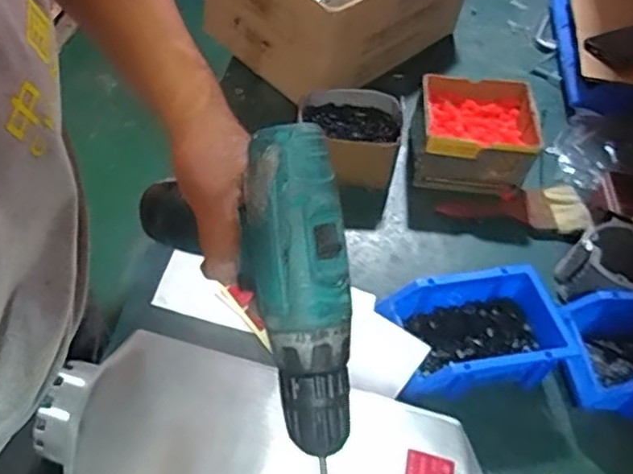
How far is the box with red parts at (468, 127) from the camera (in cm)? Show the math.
Endpoints: (411, 136), (542, 136)
Real size ≈ 18.8 cm
Apparent size = 542 - 411 = 131 px
Focal length ≈ 620 px
Depth = focal length × real size / apparent size = 620 × 18.8 / 131 = 89.0 cm
